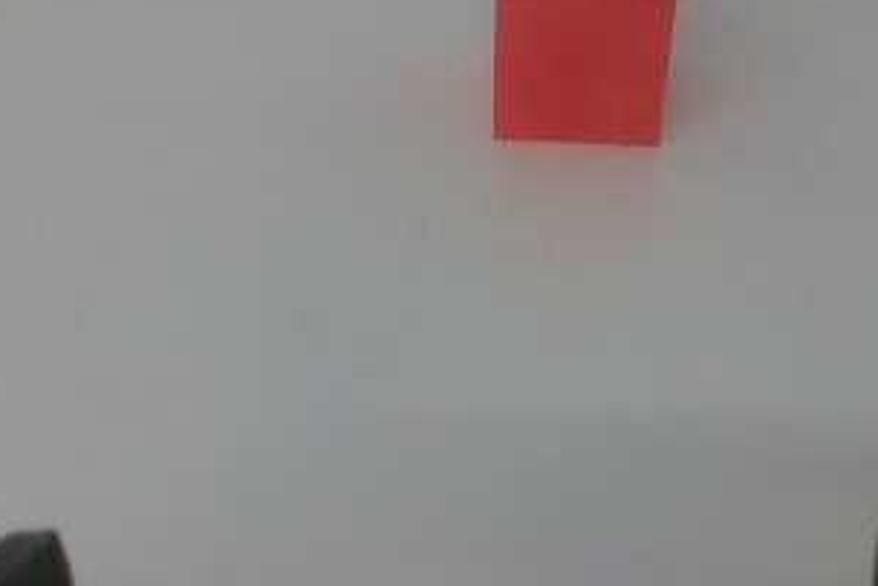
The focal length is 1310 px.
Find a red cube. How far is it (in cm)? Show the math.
Location: (587, 30)
Opposite edges: (494, 25), (673, 31)
Size in pixels = sqrt((673 - 494)**2 + (31 - 25)**2) = 179 px
Actual size ~ 5.0 cm
Depth = focal length * actual size / size in pixels = 1310 * 5.0 / 179 = 36.6 cm
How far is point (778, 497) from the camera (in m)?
0.290
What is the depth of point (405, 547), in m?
0.281
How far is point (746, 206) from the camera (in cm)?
37.2
